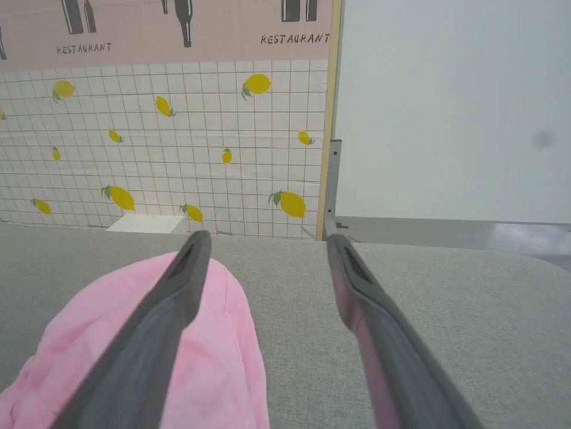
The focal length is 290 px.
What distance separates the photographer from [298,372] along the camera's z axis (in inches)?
9.37

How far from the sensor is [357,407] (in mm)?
216

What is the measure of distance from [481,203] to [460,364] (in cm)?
99.4

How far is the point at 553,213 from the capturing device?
107.7 centimetres

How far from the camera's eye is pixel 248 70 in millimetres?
773

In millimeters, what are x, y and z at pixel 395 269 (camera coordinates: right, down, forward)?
(136, 68, 379)

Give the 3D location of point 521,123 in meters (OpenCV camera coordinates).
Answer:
(0.728, -0.283, 0.955)

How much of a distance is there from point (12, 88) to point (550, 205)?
1.802m

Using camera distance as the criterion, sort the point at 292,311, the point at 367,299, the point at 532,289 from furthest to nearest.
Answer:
the point at 532,289 → the point at 292,311 → the point at 367,299

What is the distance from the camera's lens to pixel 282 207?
0.936 metres

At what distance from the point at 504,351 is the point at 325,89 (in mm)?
686

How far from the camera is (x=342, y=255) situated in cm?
9.8

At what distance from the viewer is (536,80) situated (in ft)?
2.958

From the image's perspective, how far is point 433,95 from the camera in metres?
0.933

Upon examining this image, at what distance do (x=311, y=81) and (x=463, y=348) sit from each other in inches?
27.30

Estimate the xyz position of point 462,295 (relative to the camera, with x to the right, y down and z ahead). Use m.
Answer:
(0.193, 0.088, 0.338)

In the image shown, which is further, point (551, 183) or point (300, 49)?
point (551, 183)

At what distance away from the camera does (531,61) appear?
881 millimetres

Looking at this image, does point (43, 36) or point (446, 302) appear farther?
point (43, 36)

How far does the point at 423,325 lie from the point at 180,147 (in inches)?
31.40

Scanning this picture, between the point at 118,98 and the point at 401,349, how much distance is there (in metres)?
0.981

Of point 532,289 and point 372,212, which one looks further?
point 372,212

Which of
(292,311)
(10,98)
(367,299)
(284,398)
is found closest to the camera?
(367,299)
